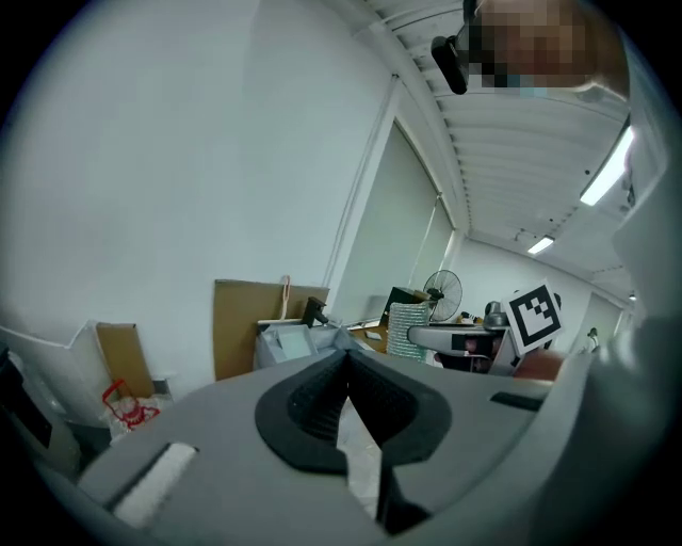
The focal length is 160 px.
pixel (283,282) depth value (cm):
80.6
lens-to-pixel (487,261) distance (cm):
354.0
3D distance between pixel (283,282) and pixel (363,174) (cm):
78.9
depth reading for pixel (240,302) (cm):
66.0
